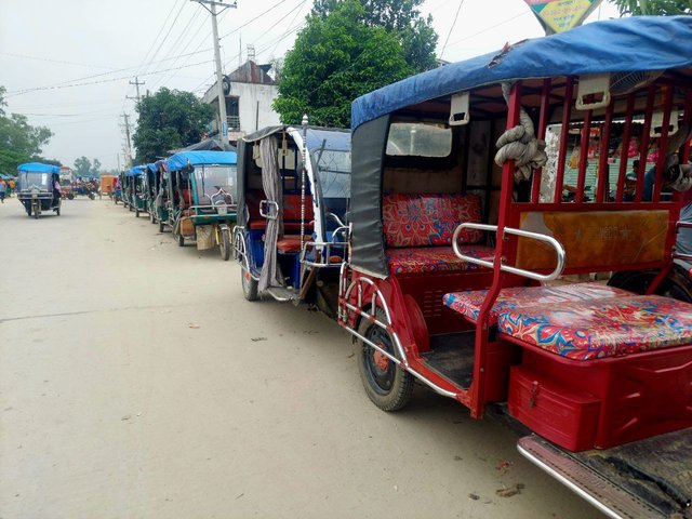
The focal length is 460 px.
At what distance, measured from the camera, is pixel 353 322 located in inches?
152

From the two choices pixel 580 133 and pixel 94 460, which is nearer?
pixel 94 460

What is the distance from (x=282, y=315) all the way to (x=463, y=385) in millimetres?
3629

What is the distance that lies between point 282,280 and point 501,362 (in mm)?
3582

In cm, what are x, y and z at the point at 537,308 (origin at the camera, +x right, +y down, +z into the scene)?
(105, 27, 254)

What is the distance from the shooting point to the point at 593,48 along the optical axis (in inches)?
77.5

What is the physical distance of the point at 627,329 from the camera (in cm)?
219

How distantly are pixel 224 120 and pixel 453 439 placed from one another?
17215 millimetres

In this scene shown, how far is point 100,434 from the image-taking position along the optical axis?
10.6 feet

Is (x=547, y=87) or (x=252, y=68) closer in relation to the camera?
(x=547, y=87)

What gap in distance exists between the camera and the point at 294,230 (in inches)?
257

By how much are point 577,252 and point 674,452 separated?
3.56ft

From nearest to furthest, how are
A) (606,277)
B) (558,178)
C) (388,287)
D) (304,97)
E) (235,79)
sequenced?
(558,178) < (388,287) < (606,277) < (304,97) < (235,79)

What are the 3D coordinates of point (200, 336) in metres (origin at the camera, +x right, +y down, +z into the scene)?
(-1.64, 0.87, 5.20)

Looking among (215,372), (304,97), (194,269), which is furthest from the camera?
(304,97)

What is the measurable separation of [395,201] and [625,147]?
5.83ft

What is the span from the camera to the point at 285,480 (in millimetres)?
2730

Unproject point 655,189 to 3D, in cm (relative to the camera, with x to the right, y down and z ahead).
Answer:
(204, -46, 304)

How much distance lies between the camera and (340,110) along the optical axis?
1136cm

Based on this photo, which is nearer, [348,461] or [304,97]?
[348,461]

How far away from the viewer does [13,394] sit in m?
3.78

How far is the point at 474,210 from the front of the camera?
4.45 metres

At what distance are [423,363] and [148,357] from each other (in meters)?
2.96
